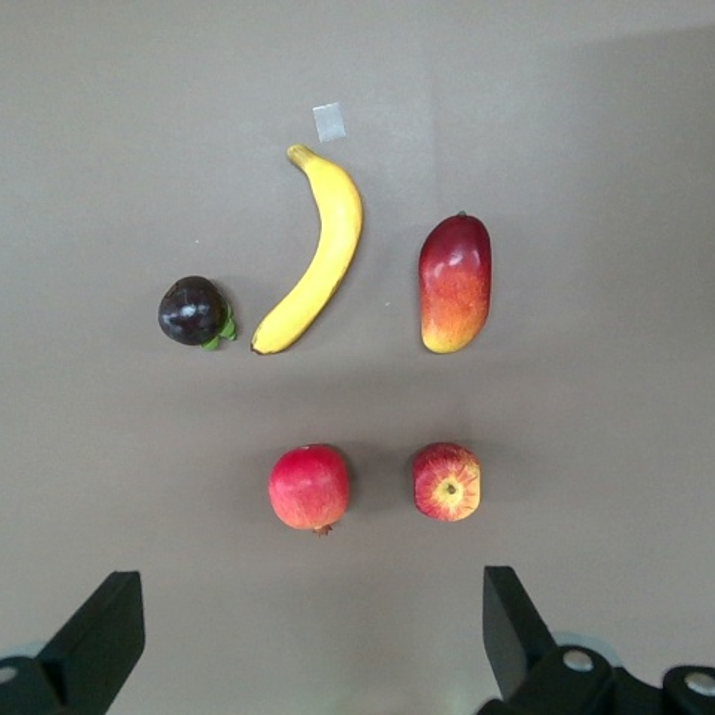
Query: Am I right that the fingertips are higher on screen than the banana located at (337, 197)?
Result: no
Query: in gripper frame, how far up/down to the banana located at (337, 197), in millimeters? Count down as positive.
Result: -176
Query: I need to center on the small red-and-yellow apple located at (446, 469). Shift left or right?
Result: right
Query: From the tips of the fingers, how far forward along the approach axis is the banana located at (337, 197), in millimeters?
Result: 350
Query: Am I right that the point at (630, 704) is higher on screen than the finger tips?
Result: no
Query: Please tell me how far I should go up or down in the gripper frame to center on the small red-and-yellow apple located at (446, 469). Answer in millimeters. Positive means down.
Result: 65
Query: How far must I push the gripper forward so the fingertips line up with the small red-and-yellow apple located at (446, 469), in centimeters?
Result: 35.4
